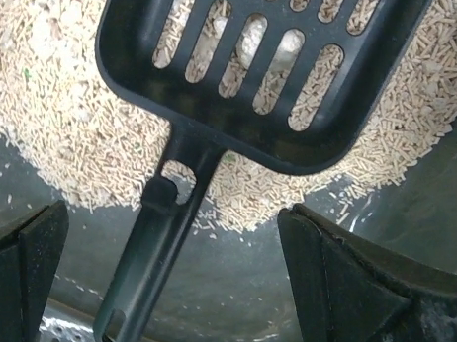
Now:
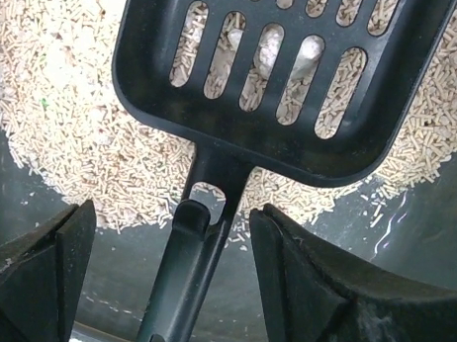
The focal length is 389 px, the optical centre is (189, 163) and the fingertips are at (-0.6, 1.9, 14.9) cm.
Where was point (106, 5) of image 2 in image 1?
out of view
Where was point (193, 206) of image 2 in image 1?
[162, 182]
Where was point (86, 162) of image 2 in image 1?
[64, 137]
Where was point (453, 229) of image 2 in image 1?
[413, 233]
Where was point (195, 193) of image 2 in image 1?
[166, 170]
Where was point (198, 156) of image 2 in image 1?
[172, 136]
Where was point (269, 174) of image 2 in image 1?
[243, 163]
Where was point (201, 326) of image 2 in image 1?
[164, 311]
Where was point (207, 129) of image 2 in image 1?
[184, 111]
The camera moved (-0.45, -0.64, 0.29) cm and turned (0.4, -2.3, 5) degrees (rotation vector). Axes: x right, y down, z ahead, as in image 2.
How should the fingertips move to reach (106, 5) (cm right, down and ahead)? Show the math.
In image 1: out of view, so can't triangulate
Estimated depth ≈ 16.9 cm
Right of the camera = (x − centre x) × depth / focal length = (106 − 189) × 16.9 / 389 = -3.6 cm
Down from the camera = (y − centre y) × depth / focal length = (5 − 163) × 16.9 / 389 = -6.9 cm
Offset = (right, down, depth) − fingertips = (-3.6, -6.9, 16.9) − (-0.6, 1.9, 14.9) = (-3.0, -8.8, 2.0) cm
Would the fingertips close on that exact spot? no
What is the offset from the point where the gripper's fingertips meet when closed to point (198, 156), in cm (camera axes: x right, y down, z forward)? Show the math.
In image 1: (172, 136)
Lens distortion: small
Without the rotation = (172, 136) rotated by (-0.4, 2.3, -5) degrees = (185, 140)
Shift in y = 140 − 156 = -16 px
Pixels from centre = 140 − 163 = -23 px
Depth = (focal length × move down − pixels from centre × move ahead) / shift = (389 × (-0.64) − (-23) × 0.29) / (-16) = (-248.96 − (-6.67)) / (-16) = -242.29 / (-16) = 15.1 cm
Right of the camera = (x − centre x) × depth / focal length = (198 − 189) × 15.1 / 389 = 0.3 cm
Down from the camera = (y − centre y) × depth / focal length = (156 − 163) × 15.1 / 389 = -0.3 cm
Offset = (right, down, depth) − fingertips = (0.3, -0.3, 15.1) − (-0.6, 1.9, 14.9) = (0.9, -2.2, 0.2) cm
Would the fingertips close on that exact spot? no
